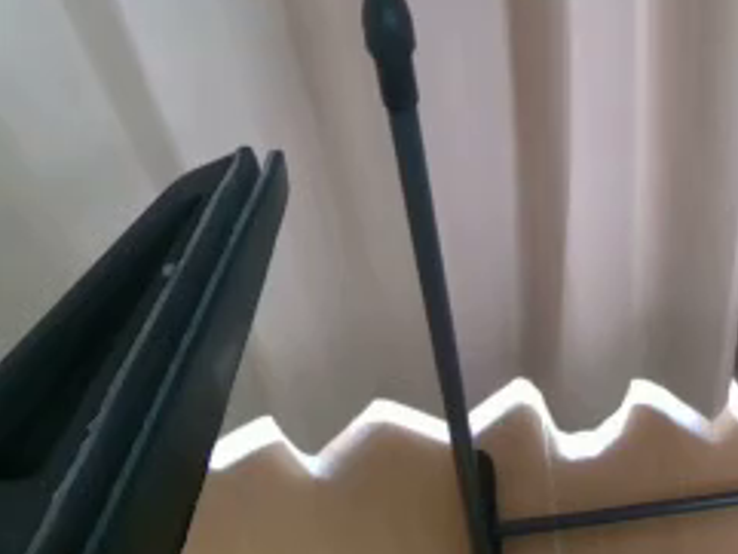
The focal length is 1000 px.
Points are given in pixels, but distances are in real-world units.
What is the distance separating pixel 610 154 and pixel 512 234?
0.538 feet

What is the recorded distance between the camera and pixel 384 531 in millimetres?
1394

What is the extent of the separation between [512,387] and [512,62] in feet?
1.824

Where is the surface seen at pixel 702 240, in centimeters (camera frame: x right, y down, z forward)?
(39.8, -4.4, 115.0)

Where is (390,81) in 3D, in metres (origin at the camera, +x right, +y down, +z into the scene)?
(0.017, -0.140, 0.716)

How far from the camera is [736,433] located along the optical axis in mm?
1365

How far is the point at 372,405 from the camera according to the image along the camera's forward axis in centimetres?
146.9

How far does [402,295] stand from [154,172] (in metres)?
0.328

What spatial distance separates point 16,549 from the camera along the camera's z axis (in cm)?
13.4

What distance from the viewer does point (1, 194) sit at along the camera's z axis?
1.190 metres

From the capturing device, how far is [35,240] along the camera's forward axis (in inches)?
48.93

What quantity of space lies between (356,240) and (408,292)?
0.102 meters

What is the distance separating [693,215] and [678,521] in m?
0.434

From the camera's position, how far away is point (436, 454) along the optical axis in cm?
145.2

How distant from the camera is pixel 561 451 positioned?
4.625 feet

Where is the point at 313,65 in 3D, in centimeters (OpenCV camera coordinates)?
(-5.2, -21.4, 102.4)

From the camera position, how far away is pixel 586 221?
1.136m

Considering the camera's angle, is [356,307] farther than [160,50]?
Yes

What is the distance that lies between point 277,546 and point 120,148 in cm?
59.4
